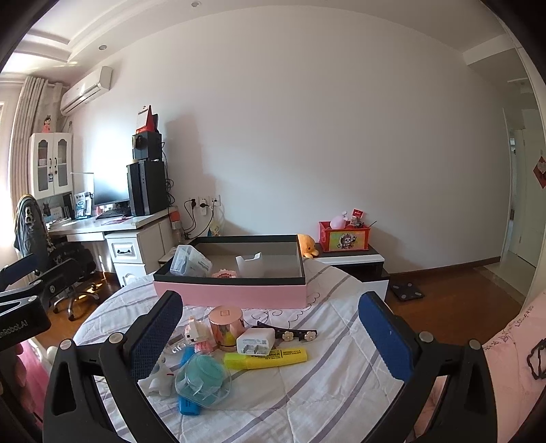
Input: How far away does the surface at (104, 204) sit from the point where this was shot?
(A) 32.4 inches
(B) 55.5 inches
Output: (B)
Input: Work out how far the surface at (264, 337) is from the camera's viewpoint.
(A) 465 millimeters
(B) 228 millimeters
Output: (B)
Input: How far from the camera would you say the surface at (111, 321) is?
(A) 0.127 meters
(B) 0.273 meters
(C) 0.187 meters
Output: (B)
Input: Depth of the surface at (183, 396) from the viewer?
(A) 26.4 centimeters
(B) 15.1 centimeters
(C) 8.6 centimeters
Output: (B)
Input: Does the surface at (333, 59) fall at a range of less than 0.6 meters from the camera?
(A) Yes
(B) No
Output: (B)
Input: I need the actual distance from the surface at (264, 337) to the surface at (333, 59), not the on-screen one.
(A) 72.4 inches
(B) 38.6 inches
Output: (A)
